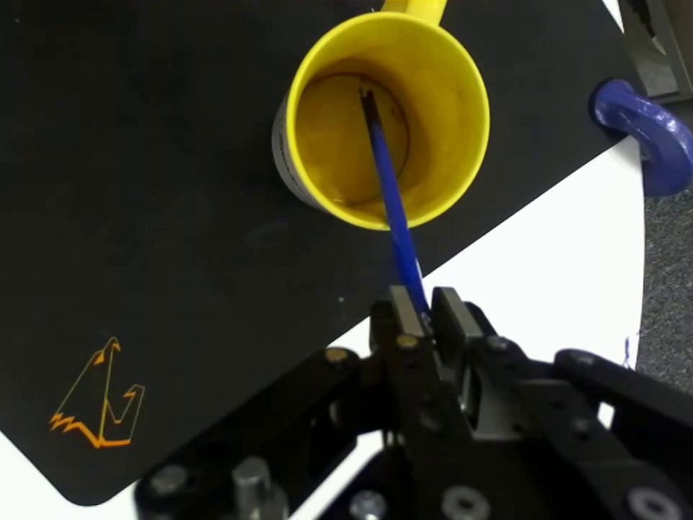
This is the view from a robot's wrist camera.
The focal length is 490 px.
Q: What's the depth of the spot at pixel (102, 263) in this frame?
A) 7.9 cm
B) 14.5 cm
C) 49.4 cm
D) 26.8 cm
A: D
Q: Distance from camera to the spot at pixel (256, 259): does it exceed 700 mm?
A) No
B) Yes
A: A
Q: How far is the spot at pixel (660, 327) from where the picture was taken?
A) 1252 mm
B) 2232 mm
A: A
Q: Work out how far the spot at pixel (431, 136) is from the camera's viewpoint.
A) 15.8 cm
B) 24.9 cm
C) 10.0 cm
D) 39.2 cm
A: B
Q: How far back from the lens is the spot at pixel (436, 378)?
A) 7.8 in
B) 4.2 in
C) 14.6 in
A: B
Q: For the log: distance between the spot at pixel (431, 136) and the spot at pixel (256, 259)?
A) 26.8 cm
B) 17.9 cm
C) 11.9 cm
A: C
